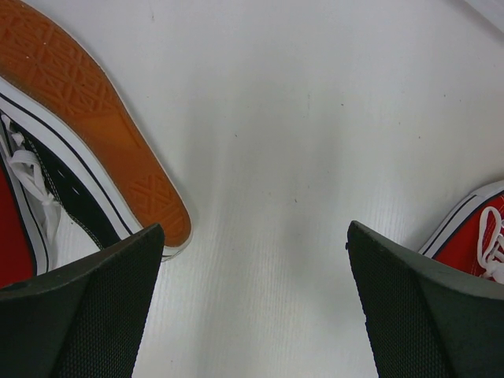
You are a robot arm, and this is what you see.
Input: From the wrist camera's view, on which side of the gripper, right or left, could another object sit while sharing the orange sole near (44,63)'s side?
Output: left
Input: If the image were flipped vertically, which would be further left, the orange sole near (44,63) or the red shoe near (466,243)?
Output: the orange sole
